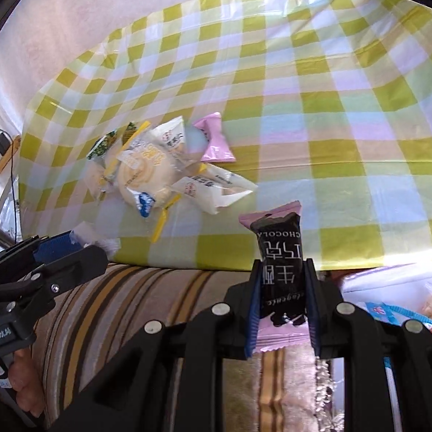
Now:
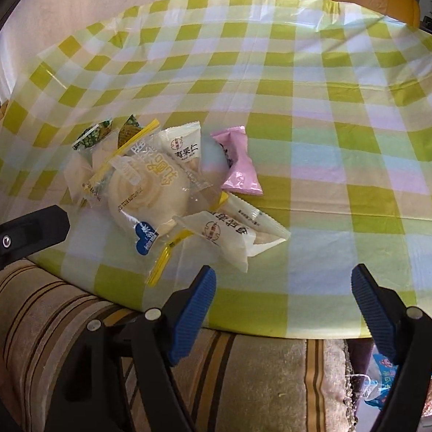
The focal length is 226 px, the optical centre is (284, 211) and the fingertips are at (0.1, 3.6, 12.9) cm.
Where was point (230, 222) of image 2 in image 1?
[202, 180]
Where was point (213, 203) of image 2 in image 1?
[194, 172]
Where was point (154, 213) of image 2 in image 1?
[150, 185]
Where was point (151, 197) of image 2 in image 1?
[147, 175]
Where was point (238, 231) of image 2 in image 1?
[207, 184]
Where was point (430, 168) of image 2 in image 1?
[396, 116]
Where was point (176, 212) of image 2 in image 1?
[166, 182]
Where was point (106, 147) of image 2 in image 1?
[114, 151]
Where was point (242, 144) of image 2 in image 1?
[216, 125]
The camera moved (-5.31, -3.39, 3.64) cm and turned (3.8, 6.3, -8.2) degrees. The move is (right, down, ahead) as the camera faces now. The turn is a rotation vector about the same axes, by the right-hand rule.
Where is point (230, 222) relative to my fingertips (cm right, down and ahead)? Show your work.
Same point in image 1: (202, 180)
Lens distortion: too large to triangulate
Estimated depth ≈ 14.5 cm
Right of the camera = (x - centre x) × depth / focal length = (230 - 284) × 14.5 / 226 = -3.5 cm
Down from the camera = (y - centre y) × depth / focal length = (222 - 211) × 14.5 / 226 = 0.7 cm
From the fingertips = (right, down, depth) - fingertips = (-3.5, 0.7, 14.5) - (0.1, 3.6, 12.9) = (-3.6, -2.9, 1.6) cm
Would the fingertips close on that exact spot? no
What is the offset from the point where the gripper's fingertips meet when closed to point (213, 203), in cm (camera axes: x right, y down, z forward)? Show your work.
Same point in image 1: (194, 172)
Lens distortion: too large to triangulate
Estimated depth ≈ 17.5 cm
Right of the camera ≈ -5.7 cm
Down from the camera ≈ -0.6 cm
From the fingertips = (right, down, depth) - fingertips = (-5.7, -0.6, 17.5) - (0.1, 3.6, 12.9) = (-5.8, -4.2, 4.6) cm
Would the fingertips close on that exact spot? no
